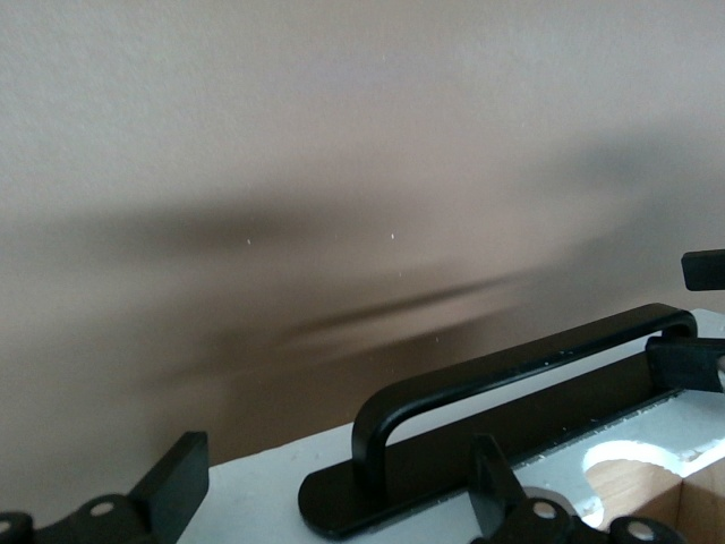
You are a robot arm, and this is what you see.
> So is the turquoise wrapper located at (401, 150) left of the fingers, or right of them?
I don't see any turquoise wrapper in this image.
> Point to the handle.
(510, 364)
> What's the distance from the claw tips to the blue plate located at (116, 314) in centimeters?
I don't see the blue plate anywhere in the frame.
